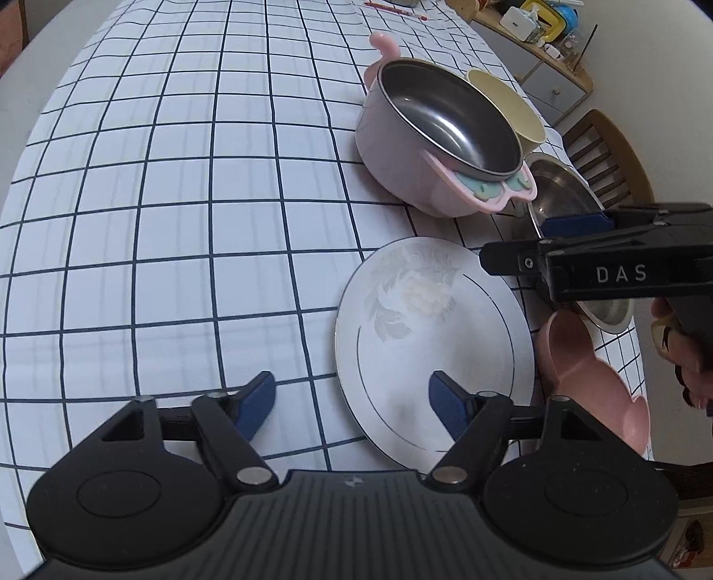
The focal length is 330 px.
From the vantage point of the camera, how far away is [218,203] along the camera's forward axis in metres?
0.19

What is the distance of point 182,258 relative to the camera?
0.559 feet

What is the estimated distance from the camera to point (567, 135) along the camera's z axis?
0.87 meters

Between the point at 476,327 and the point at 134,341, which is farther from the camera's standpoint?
the point at 476,327

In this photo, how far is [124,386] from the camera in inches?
5.39

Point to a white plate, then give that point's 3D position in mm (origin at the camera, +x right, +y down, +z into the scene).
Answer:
(434, 343), at (53, 30, 210)

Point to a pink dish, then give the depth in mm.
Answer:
(588,379), 236 mm

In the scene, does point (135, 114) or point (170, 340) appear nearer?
point (170, 340)

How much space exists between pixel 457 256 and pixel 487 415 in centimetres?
17.4

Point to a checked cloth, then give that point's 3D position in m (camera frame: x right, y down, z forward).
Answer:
(178, 178), at (-0.112, -0.077, 0.184)

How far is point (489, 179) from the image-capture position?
0.19 metres

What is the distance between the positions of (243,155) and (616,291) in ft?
0.75

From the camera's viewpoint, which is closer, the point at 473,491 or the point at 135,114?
the point at 473,491

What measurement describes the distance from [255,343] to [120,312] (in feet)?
0.26

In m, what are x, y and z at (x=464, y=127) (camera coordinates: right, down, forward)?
(0.095, -0.144, 0.244)

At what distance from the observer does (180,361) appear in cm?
15.3

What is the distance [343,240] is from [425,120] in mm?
129

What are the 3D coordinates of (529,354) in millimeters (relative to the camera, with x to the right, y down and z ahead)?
(139, 45, 233)

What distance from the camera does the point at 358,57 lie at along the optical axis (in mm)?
301

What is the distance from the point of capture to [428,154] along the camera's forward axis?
175mm
